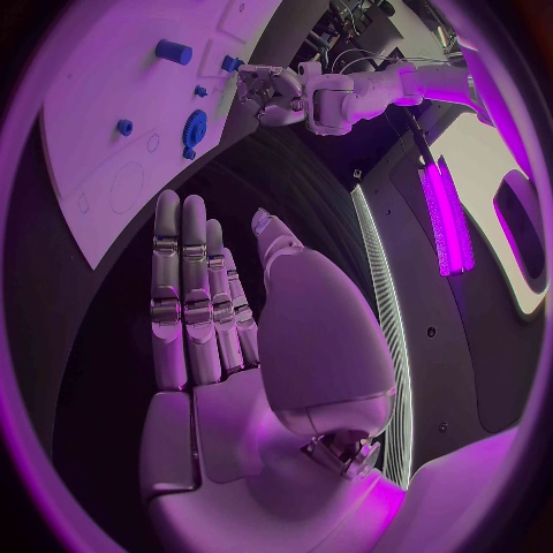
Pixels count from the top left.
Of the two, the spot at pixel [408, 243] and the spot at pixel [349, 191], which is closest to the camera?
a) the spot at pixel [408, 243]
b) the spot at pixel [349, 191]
a
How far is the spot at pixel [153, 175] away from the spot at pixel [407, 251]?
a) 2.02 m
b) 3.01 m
a
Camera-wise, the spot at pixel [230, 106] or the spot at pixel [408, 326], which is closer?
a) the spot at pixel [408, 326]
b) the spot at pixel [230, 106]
b
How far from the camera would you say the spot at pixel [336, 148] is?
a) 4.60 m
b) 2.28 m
b
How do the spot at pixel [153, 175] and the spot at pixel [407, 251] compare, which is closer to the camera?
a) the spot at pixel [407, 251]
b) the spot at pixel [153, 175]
b
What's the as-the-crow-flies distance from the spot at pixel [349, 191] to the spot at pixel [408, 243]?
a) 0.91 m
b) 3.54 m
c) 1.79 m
c
